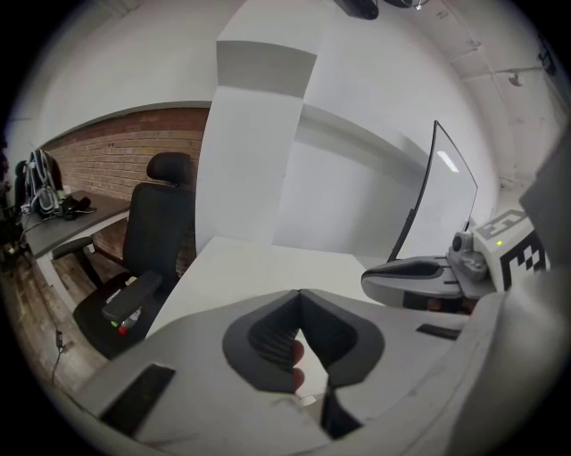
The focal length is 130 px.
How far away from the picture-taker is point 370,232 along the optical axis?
0.94 meters

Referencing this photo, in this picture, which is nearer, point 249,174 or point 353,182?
point 249,174

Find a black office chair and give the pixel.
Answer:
[147,259]

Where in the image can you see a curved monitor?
(437, 206)

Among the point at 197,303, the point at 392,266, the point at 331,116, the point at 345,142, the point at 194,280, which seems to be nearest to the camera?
the point at 392,266

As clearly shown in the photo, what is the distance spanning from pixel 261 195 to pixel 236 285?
38.2 cm

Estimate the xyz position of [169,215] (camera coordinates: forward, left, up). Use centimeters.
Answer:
(58.0, 64.1, 5.8)

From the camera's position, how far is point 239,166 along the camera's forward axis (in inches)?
20.88

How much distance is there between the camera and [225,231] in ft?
2.06

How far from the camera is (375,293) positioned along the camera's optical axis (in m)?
0.12

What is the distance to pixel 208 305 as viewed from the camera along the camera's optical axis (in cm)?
29.2

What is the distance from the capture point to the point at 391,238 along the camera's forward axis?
989 millimetres

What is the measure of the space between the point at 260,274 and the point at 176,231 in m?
0.51

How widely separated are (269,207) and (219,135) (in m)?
0.39

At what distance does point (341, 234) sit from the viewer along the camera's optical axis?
0.91m

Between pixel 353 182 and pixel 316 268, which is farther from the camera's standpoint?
pixel 353 182

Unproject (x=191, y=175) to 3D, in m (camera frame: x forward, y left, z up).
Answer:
(0.648, 0.560, 0.288)

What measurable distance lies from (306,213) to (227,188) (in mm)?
472

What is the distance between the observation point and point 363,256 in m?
1.02
